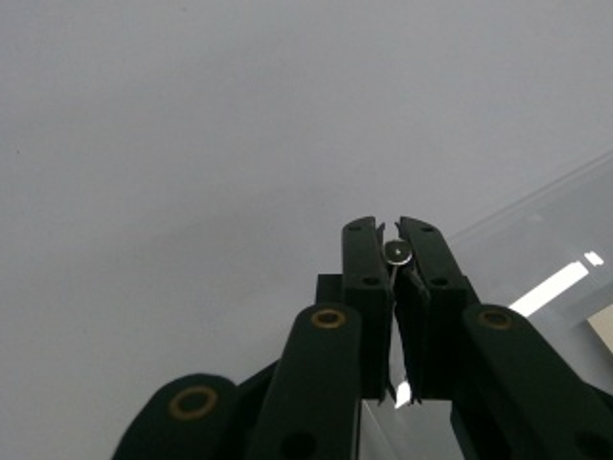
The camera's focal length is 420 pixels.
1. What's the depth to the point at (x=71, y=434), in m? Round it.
0.13 m
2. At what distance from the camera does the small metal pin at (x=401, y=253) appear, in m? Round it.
0.09 m
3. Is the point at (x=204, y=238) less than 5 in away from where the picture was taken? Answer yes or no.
No
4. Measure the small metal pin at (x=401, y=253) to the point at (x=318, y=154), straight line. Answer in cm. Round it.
8 cm
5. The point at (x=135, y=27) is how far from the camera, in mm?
187 mm
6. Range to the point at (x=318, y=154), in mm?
167 mm
